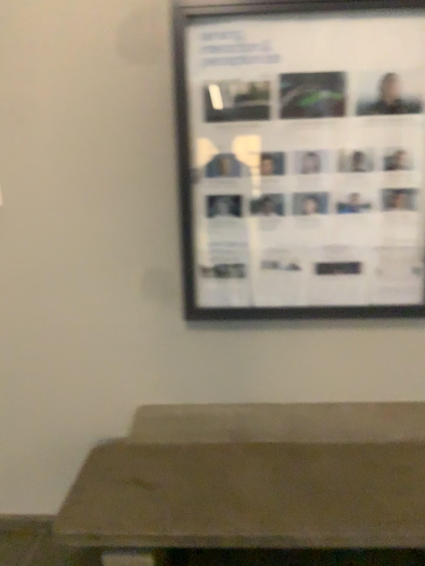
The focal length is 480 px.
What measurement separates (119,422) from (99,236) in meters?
0.80

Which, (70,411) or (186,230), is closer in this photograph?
(186,230)

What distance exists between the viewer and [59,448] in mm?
2102

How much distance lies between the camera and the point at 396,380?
1.95m

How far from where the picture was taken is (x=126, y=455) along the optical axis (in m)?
1.91

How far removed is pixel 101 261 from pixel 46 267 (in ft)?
0.73

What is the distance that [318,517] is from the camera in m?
1.54

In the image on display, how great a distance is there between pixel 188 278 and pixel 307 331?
52 centimetres

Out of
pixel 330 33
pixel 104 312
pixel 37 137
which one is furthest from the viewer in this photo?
pixel 104 312

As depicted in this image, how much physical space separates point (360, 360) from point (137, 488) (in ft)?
3.24

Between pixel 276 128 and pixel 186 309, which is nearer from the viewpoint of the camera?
pixel 276 128

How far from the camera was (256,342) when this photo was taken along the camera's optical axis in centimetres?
193

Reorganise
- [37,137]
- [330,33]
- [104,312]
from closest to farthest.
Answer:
[330,33]
[37,137]
[104,312]

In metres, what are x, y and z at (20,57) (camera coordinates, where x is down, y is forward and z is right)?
(-0.78, 1.72, -0.68)

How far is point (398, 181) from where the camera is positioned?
5.54ft

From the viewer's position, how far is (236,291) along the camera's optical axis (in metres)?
1.88

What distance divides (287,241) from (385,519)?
98 centimetres

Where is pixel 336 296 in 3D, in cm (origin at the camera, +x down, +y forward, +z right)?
(7, 183, 47)

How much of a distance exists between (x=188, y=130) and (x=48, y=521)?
182 cm

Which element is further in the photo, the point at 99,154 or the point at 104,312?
the point at 104,312

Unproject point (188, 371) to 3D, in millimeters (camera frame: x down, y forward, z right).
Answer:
(392, 1989, -97)

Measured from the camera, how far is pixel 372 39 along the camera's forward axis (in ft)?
5.24

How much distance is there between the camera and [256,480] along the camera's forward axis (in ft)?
5.69
